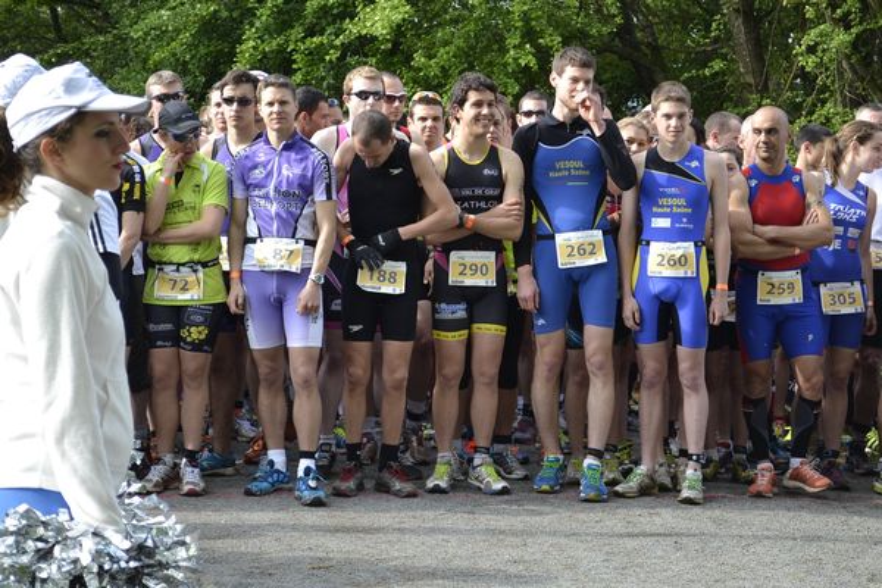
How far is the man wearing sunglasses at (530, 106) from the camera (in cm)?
1940.7
